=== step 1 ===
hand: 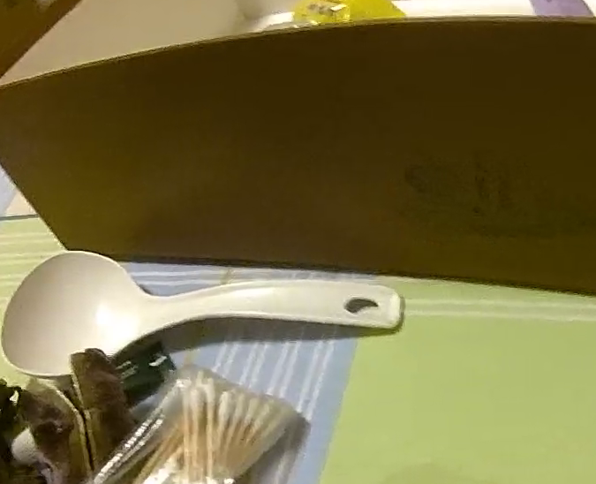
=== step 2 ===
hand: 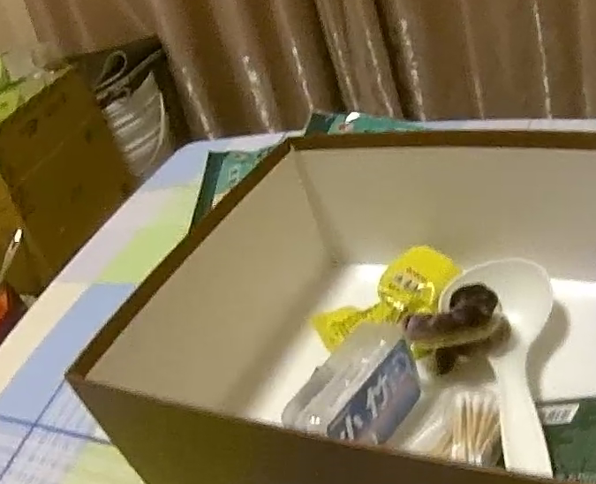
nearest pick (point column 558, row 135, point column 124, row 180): point column 558, row 135
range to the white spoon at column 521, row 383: 33.0 centimeters
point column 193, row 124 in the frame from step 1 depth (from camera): 24.3 centimeters
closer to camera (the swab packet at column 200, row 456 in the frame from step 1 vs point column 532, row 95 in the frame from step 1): point column 532, row 95 in the frame from step 1
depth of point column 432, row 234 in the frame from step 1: 24.1 centimeters
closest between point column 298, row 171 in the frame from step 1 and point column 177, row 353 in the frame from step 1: point column 298, row 171 in the frame from step 1
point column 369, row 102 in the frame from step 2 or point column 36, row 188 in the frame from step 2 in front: point column 36, row 188 in the frame from step 2
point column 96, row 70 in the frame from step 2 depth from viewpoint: 156.8 centimeters
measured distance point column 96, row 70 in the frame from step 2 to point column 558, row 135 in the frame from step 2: 142.0 centimeters
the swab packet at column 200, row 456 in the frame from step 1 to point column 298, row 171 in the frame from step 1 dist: 10.6 centimeters
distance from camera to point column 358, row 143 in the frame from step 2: 44.8 centimeters
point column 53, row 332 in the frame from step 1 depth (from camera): 29.7 centimeters
